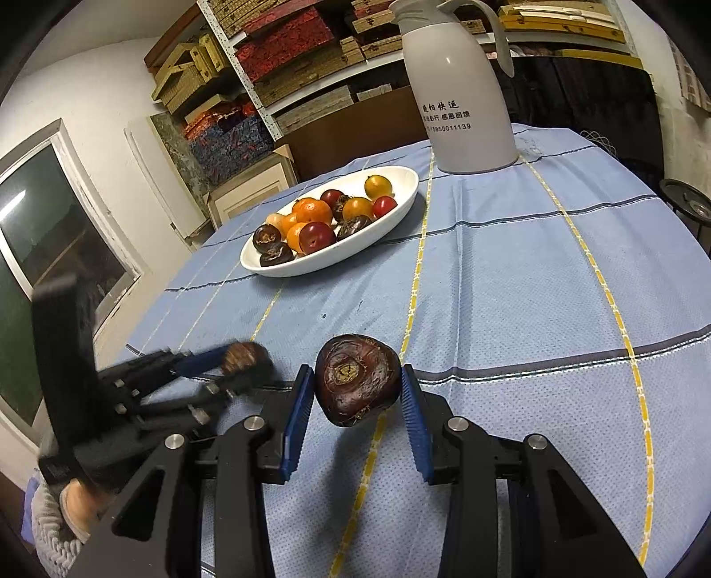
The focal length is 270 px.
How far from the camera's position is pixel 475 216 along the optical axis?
10.17 inches

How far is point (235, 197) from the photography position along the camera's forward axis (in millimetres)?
1323

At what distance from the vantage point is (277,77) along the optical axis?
0.888m

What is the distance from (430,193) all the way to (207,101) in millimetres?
1628

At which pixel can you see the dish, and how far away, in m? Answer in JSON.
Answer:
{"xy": [275, 269], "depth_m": 0.266}

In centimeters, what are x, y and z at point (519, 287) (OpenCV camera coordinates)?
(11.7, -1.1, 17.3)

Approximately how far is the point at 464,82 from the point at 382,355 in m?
0.364

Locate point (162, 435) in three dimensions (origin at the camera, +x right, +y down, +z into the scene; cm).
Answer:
(-9.2, 6.3, 9.4)

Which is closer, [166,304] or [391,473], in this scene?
[391,473]

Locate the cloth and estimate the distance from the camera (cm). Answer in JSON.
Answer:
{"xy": [512, 290], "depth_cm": 17.5}

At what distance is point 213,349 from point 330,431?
0.361ft

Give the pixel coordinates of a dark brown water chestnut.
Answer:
(356, 379)

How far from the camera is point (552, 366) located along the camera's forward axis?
12.4cm

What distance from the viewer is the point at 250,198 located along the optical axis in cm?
130.3

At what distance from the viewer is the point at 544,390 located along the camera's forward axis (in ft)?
0.385

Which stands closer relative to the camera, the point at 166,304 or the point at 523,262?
the point at 523,262

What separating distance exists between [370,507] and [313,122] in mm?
1323

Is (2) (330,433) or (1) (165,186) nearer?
(2) (330,433)

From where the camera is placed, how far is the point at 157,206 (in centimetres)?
114.9

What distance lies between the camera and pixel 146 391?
14.6 centimetres
